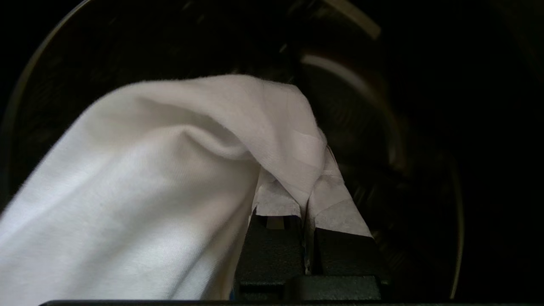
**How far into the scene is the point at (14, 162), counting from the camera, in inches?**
10.2 inches

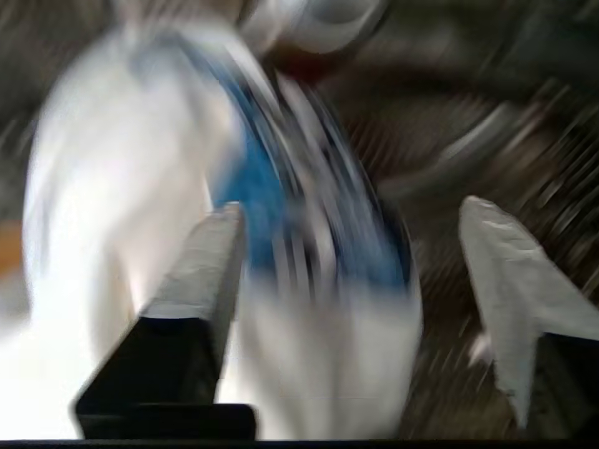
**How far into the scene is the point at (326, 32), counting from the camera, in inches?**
17.0 inches

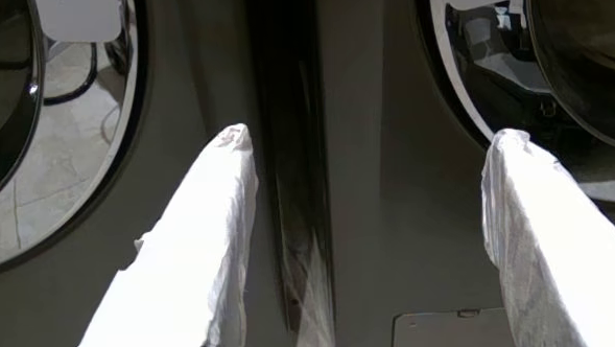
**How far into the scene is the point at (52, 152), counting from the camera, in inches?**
20.5 inches

